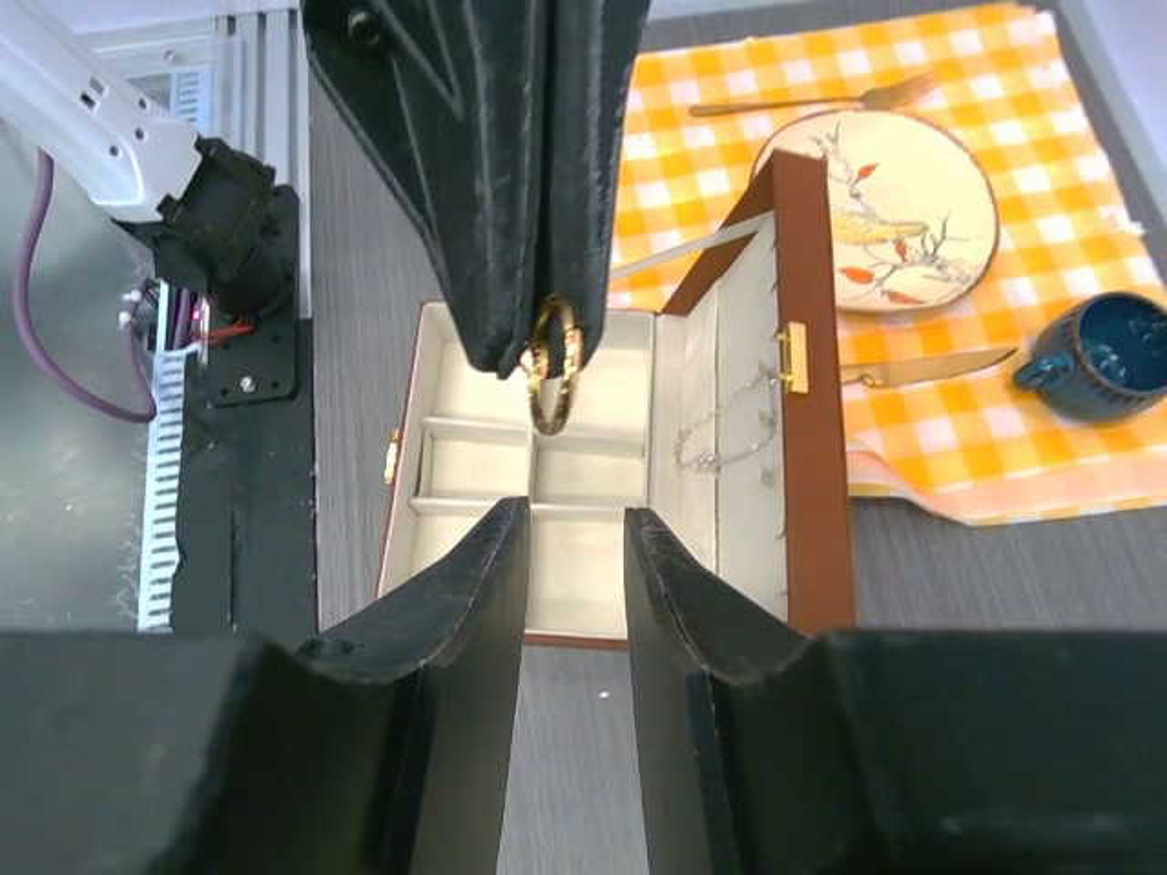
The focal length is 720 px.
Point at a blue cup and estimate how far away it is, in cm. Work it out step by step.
Position in the image: (1113, 356)
Edges: (1089, 299), (1089, 420)
Span in the image = 420 - 299 = 121 px
Actual span ≈ 8.4 cm
Distance = focal length × actual span / span in the image = 720 × 8.4 / 121 = 50.0 cm
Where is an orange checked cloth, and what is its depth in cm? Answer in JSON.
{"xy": [970, 447], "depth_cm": 51.6}
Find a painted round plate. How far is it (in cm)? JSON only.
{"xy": [914, 208], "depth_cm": 57.7}
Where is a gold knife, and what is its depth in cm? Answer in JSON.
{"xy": [885, 374], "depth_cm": 53.9}
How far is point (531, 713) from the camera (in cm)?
47.4
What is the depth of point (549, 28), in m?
0.10
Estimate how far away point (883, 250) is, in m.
0.57
